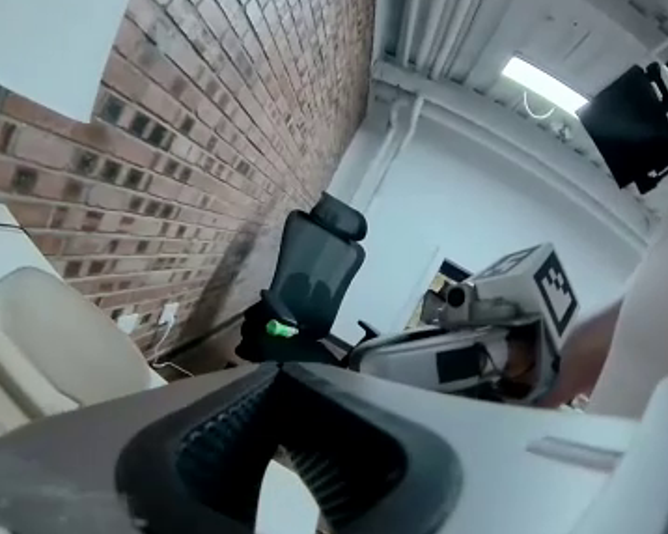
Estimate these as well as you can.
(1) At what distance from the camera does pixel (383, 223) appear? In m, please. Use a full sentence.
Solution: The z-distance from the camera to pixel (383, 223) is 2.961 m.
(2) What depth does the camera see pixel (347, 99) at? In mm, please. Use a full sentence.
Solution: Pixel (347, 99) has a depth from the camera of 1972 mm.
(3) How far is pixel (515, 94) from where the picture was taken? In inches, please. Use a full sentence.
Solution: Pixel (515, 94) is at a depth of 91.3 in.
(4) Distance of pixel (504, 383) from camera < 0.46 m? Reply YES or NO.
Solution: YES
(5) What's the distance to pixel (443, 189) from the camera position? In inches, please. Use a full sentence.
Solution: The camera sees pixel (443, 189) at a depth of 116.4 in.
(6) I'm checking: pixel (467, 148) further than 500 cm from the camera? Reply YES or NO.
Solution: NO
